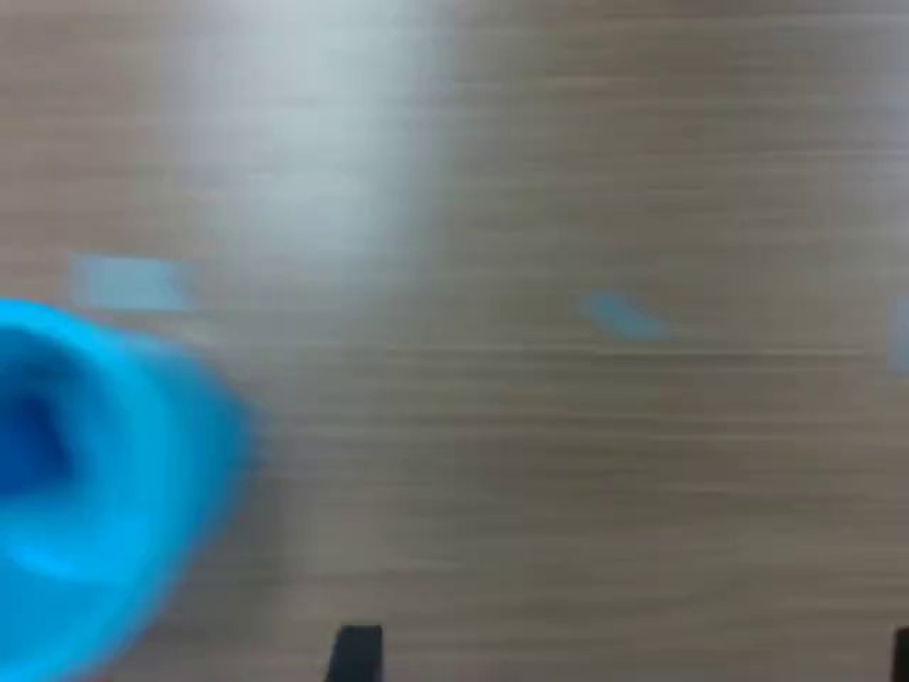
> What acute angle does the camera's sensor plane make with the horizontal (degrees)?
About 3 degrees.
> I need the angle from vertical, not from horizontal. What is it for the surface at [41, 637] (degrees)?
About 3 degrees.
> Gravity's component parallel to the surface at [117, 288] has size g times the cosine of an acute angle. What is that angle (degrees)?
About 90 degrees.
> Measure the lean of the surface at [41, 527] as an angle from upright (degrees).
About 77 degrees.
